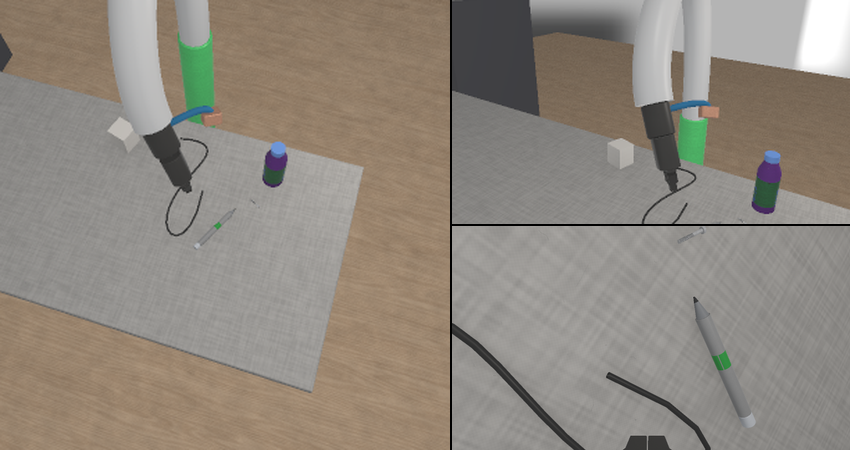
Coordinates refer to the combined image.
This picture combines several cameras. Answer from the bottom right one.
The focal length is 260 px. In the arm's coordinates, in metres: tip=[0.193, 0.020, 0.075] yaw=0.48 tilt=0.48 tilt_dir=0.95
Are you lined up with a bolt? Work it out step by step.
Bolt: pixel (693, 234)
Going straight down, the gripper lands at: (621, 417)
Offset right in the picture ≈ 0.055 m
Offset up in the picture ≈ 0.135 m
Picture right, in the arm's axes = (cos(yaw), sin(yaw)) = (cos(0.48), sin(0.48)) = (0.887, 0.462)
Picture up, in the arm's axes = (-sin(yaw), cos(yaw)) = (-0.462, 0.887)
Move = offset right × picture right + offset up × picture up = 0.055 × (0.887, 0.462) + 0.135 × (-0.462, 0.887) = (-0.014, 0.145) m
Goal = tip + move = (0.193, 0.020) + (-0.014, 0.145) = (0.179, 0.165) m
Length of the move = √((-0.014)² + 0.145²) = 0.146 m
Lined up (within 0.02 m)? 0.146 ≥ 0.02, so no
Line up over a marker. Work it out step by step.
Marker: pixel (723, 364)
Going straight down, the gripper lands at: (621, 417)
Offset right in the picture ≈ 0.082 m
Offset up in the picture ≈ 0.034 m
Picture right, in the arm's axes = (cos(yaw), sin(yaw)) = (cos(0.48), sin(0.48)) = (0.887, 0.462)
Picture up, in the arm's axes = (-sin(yaw), cos(yaw)) = (-0.462, 0.887)
Move = offset right × picture right + offset up × picture up = 0.082 × (0.887, 0.462) + 0.034 × (-0.462, 0.887) = (0.057, 0.068) m
Goal = tip + move = (0.193, 0.020) + (0.057, 0.068) = (0.250, 0.088) m
Length of the move = √(0.057² + 0.068²) = 0.089 m
Lined up before moving (within 0.02 m)? 0.089 ≥ 0.02, so no
